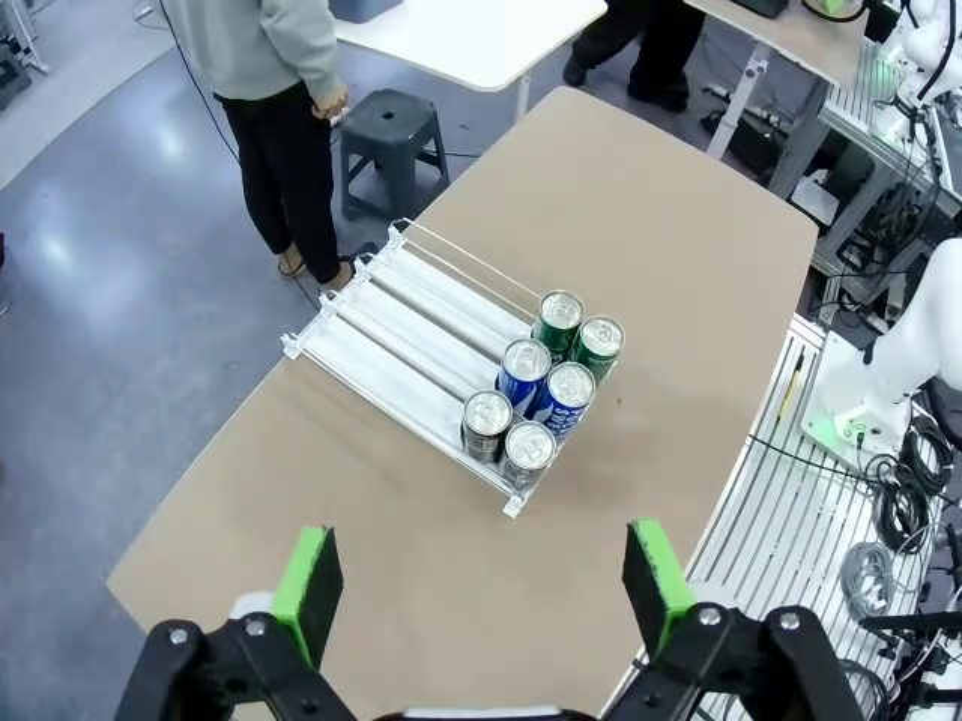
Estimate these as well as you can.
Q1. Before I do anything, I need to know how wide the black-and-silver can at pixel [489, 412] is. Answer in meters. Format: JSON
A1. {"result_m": 0.048}

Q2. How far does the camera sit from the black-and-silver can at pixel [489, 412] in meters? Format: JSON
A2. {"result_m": 0.564}

